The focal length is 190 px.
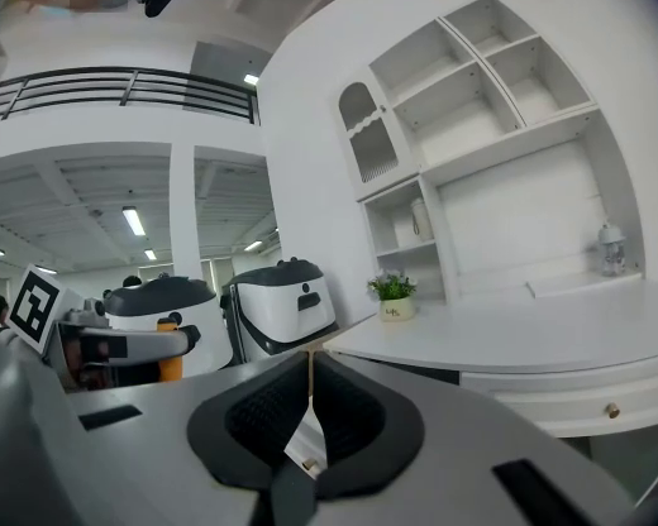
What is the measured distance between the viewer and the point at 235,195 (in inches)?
114.30

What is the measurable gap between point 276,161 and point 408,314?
1.780 metres

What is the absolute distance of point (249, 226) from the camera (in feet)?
14.454

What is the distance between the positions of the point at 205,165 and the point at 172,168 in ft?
2.109

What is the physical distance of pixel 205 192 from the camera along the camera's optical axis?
2.319 meters

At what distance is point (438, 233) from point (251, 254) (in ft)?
15.594

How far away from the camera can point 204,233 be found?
3956mm

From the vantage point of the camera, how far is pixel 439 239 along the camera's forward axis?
620mm

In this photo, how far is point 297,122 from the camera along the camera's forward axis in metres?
1.401

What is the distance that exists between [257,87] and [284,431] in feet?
10.532

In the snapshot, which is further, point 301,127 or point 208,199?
point 208,199

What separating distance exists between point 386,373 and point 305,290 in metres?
0.946

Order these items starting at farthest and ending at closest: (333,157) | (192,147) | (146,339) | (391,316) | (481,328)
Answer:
(192,147) → (333,157) → (391,316) → (481,328) → (146,339)

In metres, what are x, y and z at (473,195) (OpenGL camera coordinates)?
(0.615, 0.283, -0.687)

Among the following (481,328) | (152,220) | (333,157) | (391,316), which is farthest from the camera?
(152,220)

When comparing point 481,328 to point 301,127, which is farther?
point 301,127

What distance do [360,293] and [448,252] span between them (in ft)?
2.032

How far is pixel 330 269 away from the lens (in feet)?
4.426

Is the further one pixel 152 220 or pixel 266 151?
pixel 152 220

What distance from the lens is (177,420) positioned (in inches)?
1.48

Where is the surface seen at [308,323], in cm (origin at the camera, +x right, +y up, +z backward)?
(-10.7, -31.5, -97.1)

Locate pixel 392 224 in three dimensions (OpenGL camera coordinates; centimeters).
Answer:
(33.4, 20.0, -96.9)

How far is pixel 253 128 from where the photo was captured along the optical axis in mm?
1814
